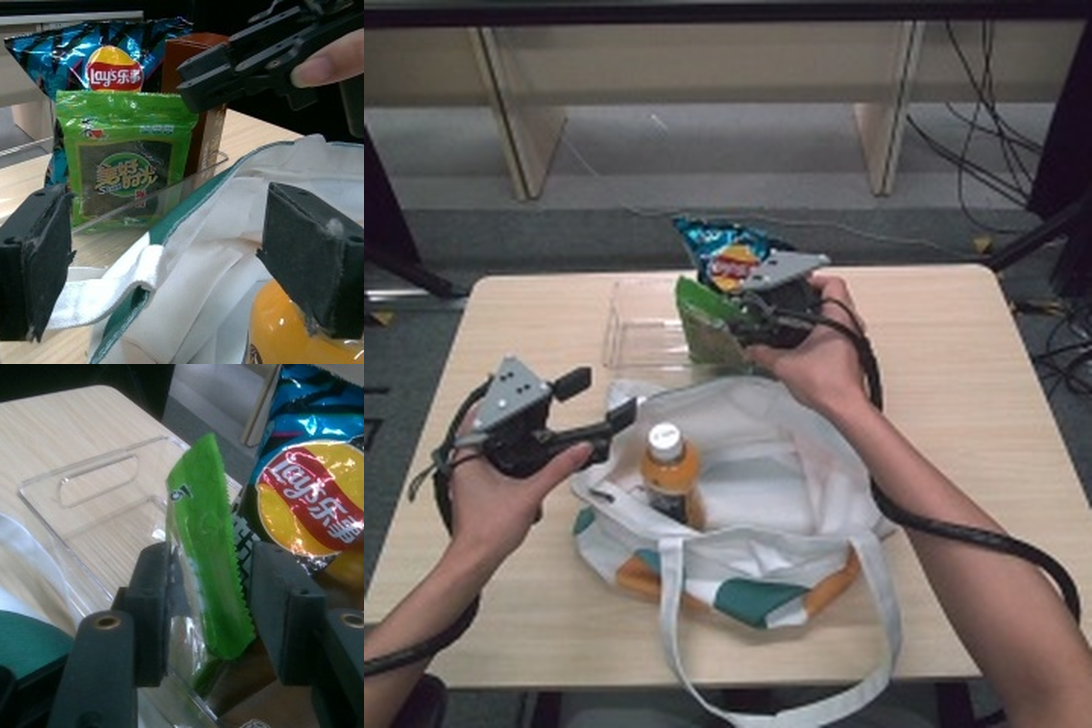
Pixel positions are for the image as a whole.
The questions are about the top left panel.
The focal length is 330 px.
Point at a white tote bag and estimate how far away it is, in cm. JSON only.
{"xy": [223, 219], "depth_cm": 27.9}
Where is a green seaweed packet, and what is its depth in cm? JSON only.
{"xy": [125, 169], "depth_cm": 29.5}
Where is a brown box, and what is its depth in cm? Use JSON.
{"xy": [200, 128], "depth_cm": 29.2}
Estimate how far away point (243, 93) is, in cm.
21.9
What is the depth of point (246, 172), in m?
0.251
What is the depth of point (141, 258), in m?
0.155
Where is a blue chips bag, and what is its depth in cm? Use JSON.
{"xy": [111, 63], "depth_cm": 30.1}
